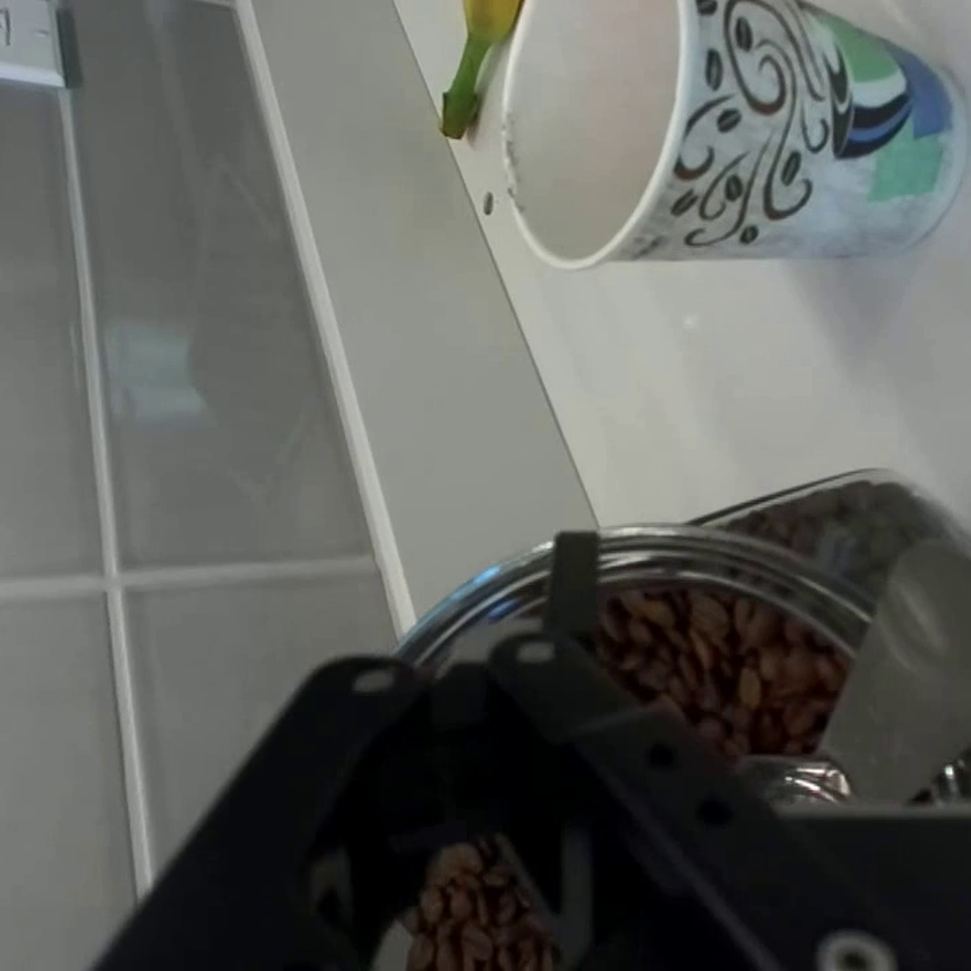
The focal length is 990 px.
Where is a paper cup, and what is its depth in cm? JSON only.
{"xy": [731, 130], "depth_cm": 22.9}
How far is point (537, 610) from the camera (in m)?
0.196
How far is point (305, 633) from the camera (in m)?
0.385
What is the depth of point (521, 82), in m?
0.280
